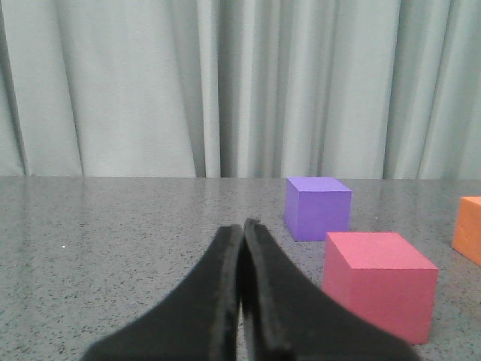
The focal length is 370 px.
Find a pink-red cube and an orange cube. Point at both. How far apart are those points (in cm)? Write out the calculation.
Pink-red cube: pixel (379, 284), depth ≈ 24.7 cm
Orange cube: pixel (470, 228), depth ≈ 38.9 cm
Offset in the image plane ≈ 14.8 cm
Depth offset = 38.9 - 24.7 = 14.2 cm
Distance = √(offset in the image plane² + depth offset²) = √(14.8² + 14.2²) = 20.5 cm
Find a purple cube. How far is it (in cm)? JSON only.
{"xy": [317, 208], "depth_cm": 41.1}
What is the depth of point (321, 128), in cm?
70.6
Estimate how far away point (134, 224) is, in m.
0.454
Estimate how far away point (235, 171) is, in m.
0.693
